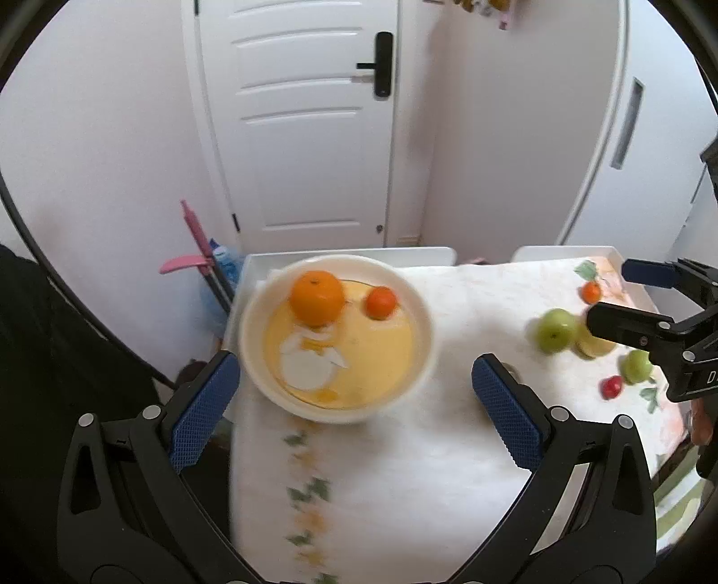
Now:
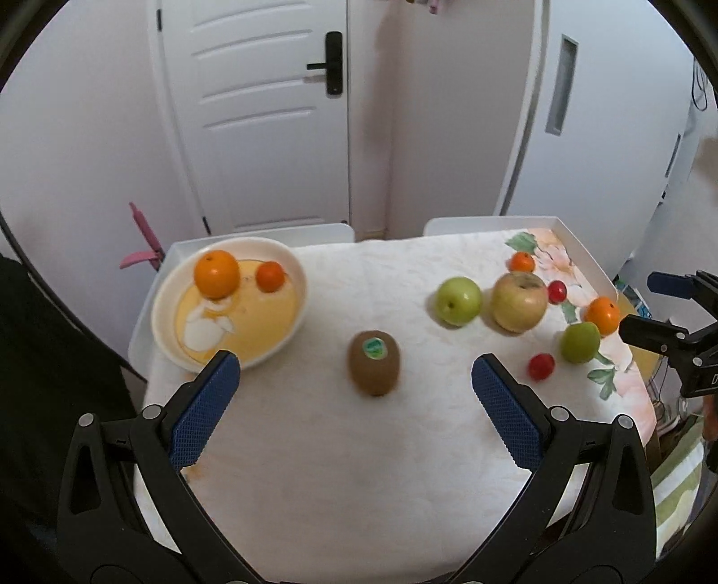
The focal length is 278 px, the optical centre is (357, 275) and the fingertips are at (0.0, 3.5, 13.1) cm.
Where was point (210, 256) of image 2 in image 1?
[314, 279]
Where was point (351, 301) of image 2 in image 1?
[461, 329]
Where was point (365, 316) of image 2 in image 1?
[478, 344]
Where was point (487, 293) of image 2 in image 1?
[576, 321]
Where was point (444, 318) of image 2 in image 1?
[546, 347]
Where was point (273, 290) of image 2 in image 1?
[383, 318]
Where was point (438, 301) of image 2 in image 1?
[542, 331]
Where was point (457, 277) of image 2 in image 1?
[557, 309]
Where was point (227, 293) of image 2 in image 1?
[329, 320]
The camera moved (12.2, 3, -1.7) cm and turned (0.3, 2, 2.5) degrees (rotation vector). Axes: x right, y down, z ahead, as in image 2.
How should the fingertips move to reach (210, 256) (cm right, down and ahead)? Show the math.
Same point in image 1: (314, 279)
Lens distortion: too large to triangulate
Depth by eye ≈ 29.7 cm
Right of the camera ≈ -17.5 cm
Down from the camera ≈ -2.3 cm
From the fingertips = (right, down, depth) - fingertips = (-17.5, -2.3, 29.7) - (0.0, 3.5, 13.1) = (-17.5, -5.8, 16.6) cm
If I closed now, would that point be between the fingertips? no
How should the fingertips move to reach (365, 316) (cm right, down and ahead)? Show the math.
Same point in image 1: (478, 344)
Lens distortion: too large to triangulate
Depth by eye ≈ 30.9 cm
Right of the camera = (x - centre x) × depth / focal length = (365 - 357) × 30.9 / 278 = 0.9 cm
Down from the camera = (y - centre y) × depth / focal length = (316 - 275) × 30.9 / 278 = 4.6 cm
From the fingertips = (right, down, depth) - fingertips = (0.9, 4.6, 30.9) - (0.0, 3.5, 13.1) = (0.9, 1.1, 17.8) cm
If I closed now, would that point be between the fingertips? no
